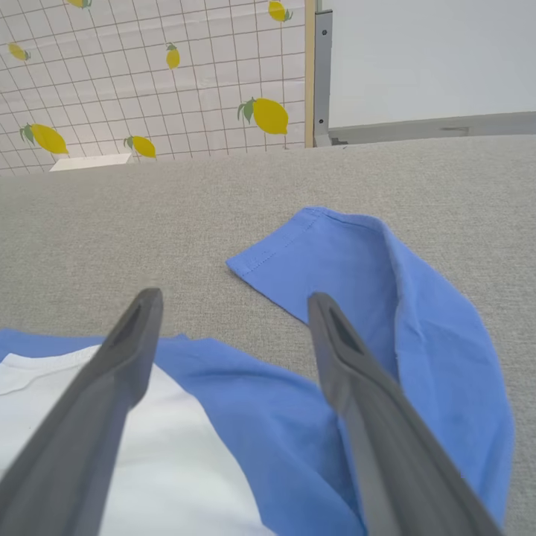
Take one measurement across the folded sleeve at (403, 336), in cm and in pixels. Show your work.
Physical size ≈ 19.8 cm
Opposite edges: (286, 224), (513, 441)
Size in pixels = √((513 - 286)² + (441 - 224)²) = 314 px
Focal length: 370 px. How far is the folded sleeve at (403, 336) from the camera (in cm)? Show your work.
Distance from the camera = focal length × physical size / size in pixels = 370 × 19.8 / 314 = 23.3 cm
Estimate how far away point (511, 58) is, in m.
0.874
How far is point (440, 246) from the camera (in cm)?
27.4
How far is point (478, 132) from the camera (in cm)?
101.2
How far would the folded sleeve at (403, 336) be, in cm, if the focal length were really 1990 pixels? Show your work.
Distance from the camera = focal length × physical size / size in pixels = 1990 × 19.8 / 314 = 125.5 cm
